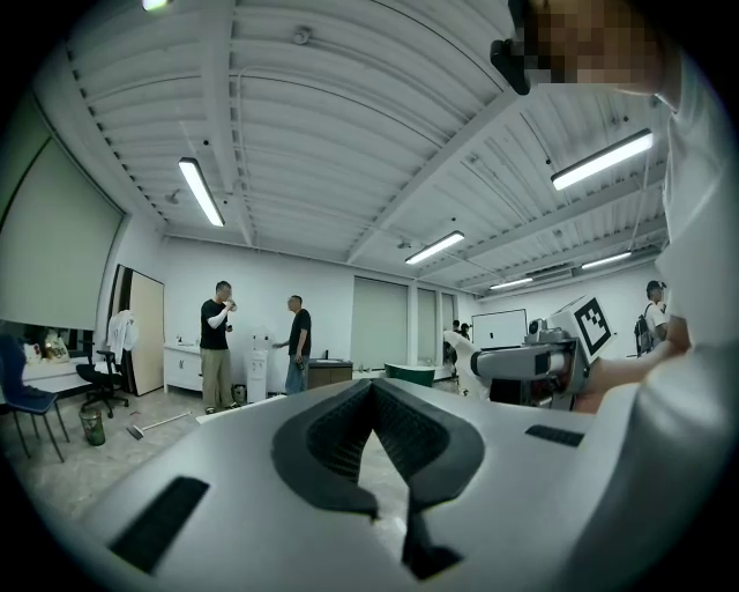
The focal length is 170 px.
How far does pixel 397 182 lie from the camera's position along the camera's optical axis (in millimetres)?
1815

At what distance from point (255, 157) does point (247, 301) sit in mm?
2520

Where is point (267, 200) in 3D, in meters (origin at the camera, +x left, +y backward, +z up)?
(1.467, -2.084, 1.336)

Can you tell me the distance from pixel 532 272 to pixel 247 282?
7.22 meters

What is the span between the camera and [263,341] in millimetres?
2704

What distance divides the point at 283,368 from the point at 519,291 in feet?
22.11

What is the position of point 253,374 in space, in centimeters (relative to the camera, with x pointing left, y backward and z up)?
(195.9, -244.1, -132.9)

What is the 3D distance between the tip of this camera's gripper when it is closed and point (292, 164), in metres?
2.24

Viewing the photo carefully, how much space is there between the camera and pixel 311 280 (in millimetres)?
3567

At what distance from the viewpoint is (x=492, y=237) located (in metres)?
2.75

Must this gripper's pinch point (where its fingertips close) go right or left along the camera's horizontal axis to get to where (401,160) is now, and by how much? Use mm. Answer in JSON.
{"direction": "right", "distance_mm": 305}

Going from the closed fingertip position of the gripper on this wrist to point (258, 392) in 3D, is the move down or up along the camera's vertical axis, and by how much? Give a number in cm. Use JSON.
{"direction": "down", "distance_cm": 159.2}

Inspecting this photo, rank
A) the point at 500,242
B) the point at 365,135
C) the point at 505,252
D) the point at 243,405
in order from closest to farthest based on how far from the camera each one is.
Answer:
1. the point at 365,135
2. the point at 243,405
3. the point at 500,242
4. the point at 505,252

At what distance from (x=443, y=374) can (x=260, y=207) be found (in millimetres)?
5869

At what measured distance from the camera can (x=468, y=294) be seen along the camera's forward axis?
566.8 cm

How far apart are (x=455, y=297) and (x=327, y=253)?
167.48 inches

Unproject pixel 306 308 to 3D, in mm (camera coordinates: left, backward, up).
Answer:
(1313, -3434, -277)

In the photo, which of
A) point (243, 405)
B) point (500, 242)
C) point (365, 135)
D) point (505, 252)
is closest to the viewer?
point (365, 135)

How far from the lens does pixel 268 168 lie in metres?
1.55

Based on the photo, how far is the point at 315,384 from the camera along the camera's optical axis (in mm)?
2770

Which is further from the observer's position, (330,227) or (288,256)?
(288,256)

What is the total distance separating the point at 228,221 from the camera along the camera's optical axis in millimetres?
2455

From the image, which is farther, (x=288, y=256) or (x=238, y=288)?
(x=288, y=256)

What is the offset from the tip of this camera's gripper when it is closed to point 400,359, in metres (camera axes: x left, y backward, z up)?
(-0.751, -4.206, -1.616)

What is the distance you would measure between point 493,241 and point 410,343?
3087 millimetres

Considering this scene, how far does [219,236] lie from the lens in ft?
8.79

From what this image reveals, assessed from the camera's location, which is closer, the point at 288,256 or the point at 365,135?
the point at 365,135
